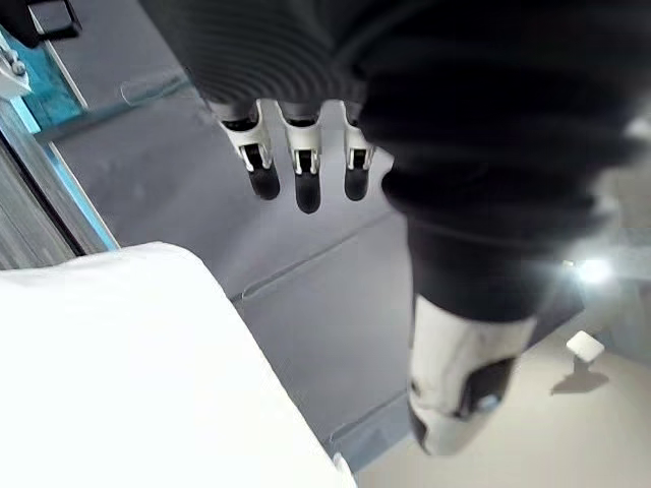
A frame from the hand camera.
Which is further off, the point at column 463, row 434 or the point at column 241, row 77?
point at column 463, row 434
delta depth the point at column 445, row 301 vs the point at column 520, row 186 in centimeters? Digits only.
2.0
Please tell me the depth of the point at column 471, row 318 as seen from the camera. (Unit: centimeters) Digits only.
8.0
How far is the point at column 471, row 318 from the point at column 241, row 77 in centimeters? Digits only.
10.8
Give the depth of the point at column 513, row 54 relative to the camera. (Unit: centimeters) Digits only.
4.9
